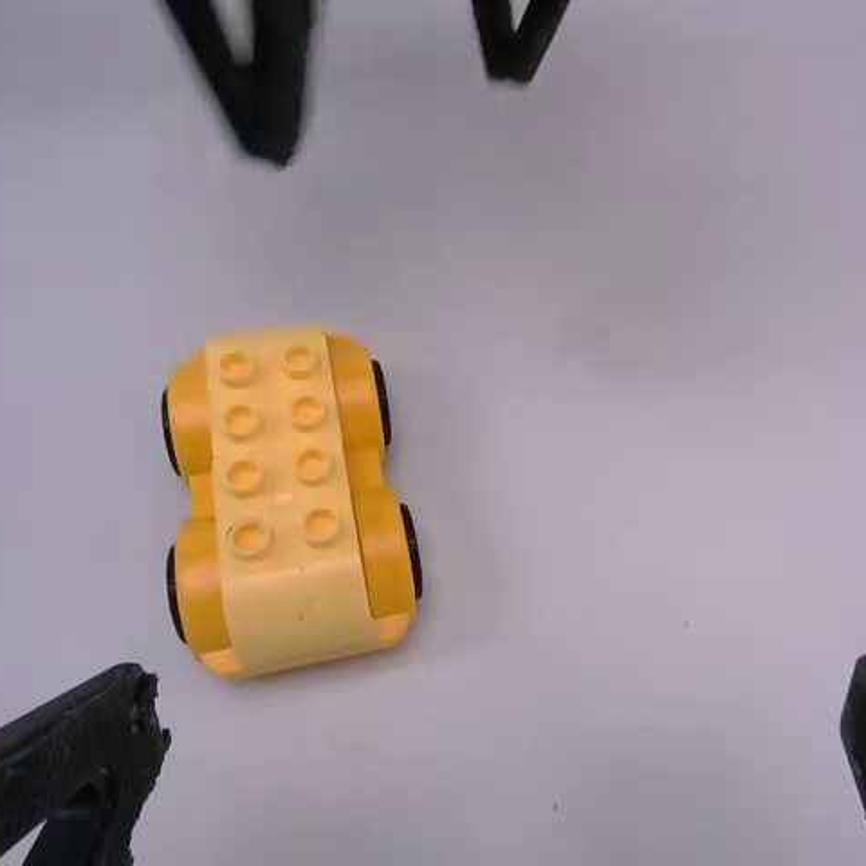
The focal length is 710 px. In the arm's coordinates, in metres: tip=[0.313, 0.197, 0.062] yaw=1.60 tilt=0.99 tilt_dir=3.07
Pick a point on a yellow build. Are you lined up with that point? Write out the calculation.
Yellow build: pixel (291, 569)
Spot straight below the gripper: (447, 772)
Offset right in the image ≈ -0.039 m
Offset up in the image ≈ 0.038 m
Image right, in the arm's axes = (cos(yaw), sin(yaw)) = (cos(1.60), sin(1.60)) = (-0.029, 1.000)
Image up, in the arm's axes = (-sin(yaw), cos(yaw)) = (-1.000, -0.029)
Move = offset right × image right + offset up × image up = -0.039 × (-0.029, 1.000) + 0.038 × (-1.000, -0.029) = (-0.037, -0.040) m
Target = tip + move = (0.313, 0.197) + (-0.037, -0.040) = (0.276, 0.157) m
Distance to move = √((-0.037)² + (-0.040)²) = 0.054 m
Lined up (within 0.02 m)? 0.054 ≥ 0.02, so no
